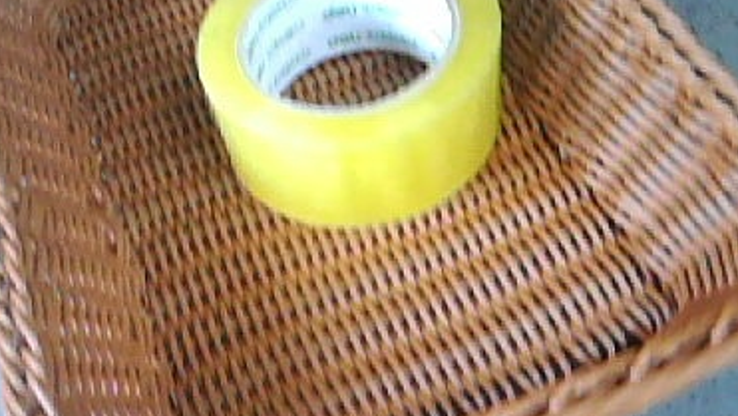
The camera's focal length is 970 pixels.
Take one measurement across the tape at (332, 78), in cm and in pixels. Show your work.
Real span ≈ 10.5 cm
Endpoints: (201, 78), (498, 78)
Span in the image = 498 − 201 = 297 px
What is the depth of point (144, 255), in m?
0.372
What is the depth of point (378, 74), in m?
0.406
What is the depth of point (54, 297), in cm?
31.7
